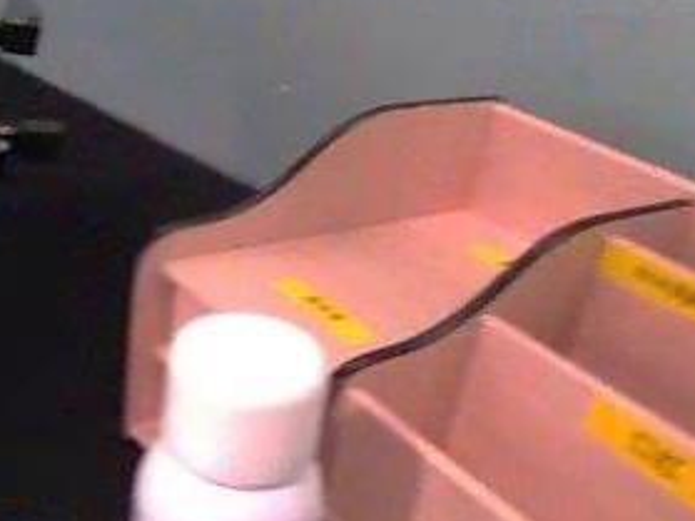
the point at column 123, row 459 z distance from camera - 397 millimetres
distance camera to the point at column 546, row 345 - 374 millimetres
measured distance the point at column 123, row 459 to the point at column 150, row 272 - 82 millimetres
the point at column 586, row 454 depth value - 312 millimetres
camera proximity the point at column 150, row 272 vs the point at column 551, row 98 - the point at column 150, row 272
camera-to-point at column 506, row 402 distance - 334 millimetres
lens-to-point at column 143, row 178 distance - 686 millimetres
